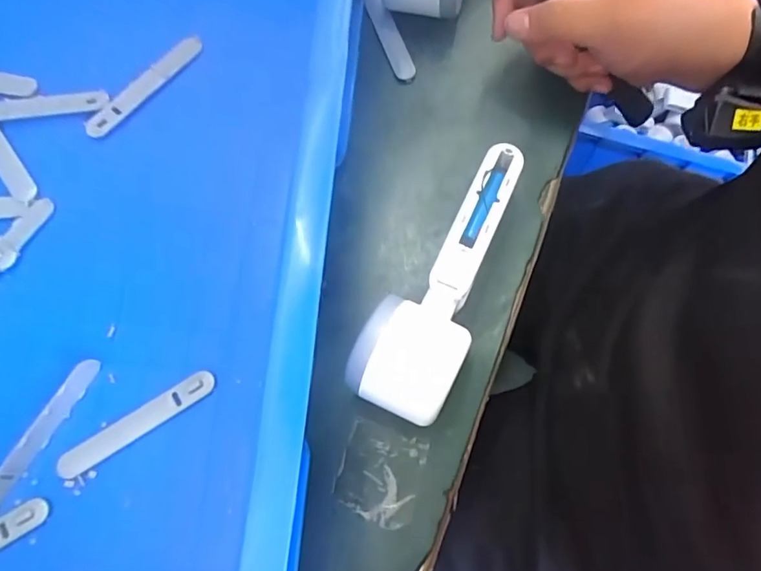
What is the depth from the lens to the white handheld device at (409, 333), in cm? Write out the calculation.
Edge pixels: (513, 144), (381, 407)
Physical span parallel to the image plane ≈ 17.4 cm
Span in pixels = √((513 − 381)² + (407 − 144)²) = 294 px
Focal length ≈ 510 px
Distance = focal length × physical span / span in pixels = 510 × 17.4 / 294 = 30.2 cm
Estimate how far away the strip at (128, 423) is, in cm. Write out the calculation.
Edge pixels: (57, 474), (213, 376)
Physical span parallel to the image plane ≈ 10.6 cm
Span in pixels = √((213 − 57)² + (474 − 376)²) = 184 px
Distance = focal length × physical span / span in pixels = 510 × 10.6 / 184 = 29.4 cm
